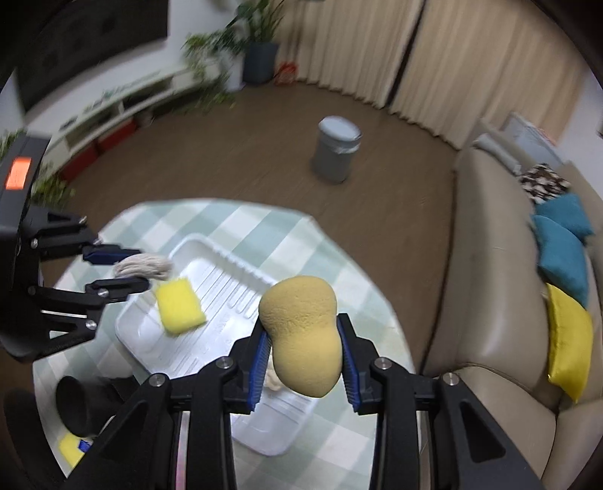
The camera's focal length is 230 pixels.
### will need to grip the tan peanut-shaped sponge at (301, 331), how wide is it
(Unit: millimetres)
31mm.

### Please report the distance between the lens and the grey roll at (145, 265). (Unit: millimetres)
170mm.

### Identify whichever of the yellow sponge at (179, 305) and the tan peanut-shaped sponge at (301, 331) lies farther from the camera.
The yellow sponge.

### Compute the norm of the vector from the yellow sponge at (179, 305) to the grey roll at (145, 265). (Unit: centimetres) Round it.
11cm.

